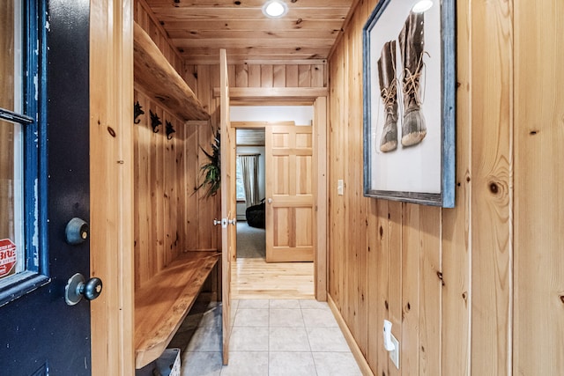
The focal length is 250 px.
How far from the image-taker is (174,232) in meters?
2.34

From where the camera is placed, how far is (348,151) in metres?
1.88

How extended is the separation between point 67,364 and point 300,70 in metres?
2.63

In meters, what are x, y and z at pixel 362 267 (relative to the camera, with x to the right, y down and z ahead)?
(0.52, 0.51, 1.59)

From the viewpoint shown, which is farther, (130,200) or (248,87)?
(248,87)

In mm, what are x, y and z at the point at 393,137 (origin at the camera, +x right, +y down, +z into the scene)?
(523, -236, 1153)

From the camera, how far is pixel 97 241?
75 centimetres

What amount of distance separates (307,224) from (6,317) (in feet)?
11.3

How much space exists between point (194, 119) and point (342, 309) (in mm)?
2245

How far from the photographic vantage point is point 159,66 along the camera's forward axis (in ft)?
4.70

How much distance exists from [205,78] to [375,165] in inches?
79.1

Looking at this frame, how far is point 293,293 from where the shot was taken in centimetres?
272

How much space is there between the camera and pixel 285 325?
2.09 m

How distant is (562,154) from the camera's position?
0.53m

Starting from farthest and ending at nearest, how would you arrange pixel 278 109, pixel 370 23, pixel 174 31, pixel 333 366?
1. pixel 278 109
2. pixel 174 31
3. pixel 333 366
4. pixel 370 23

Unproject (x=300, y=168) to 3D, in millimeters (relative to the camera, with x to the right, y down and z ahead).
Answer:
(277, -297, 3771)

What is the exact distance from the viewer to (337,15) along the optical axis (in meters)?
1.86

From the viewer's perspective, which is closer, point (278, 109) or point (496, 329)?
point (496, 329)

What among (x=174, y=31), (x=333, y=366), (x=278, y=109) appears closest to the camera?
(x=333, y=366)

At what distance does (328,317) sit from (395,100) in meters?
1.91

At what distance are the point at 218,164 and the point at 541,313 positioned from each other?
7.60ft

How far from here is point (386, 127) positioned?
3.98ft

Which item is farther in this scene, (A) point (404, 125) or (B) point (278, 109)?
(B) point (278, 109)
